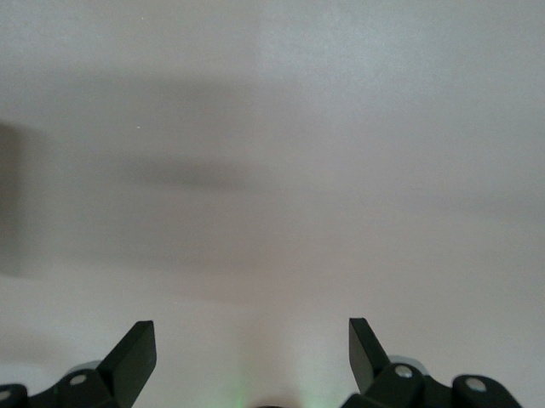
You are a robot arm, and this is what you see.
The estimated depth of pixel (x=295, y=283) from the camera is 529 mm.
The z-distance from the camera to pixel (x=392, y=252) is 507 mm.
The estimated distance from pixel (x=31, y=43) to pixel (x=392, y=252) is 557 mm.
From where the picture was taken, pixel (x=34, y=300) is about 542 mm away.
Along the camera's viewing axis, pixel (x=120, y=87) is 413 mm out.
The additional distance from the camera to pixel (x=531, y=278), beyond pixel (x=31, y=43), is 132 mm.
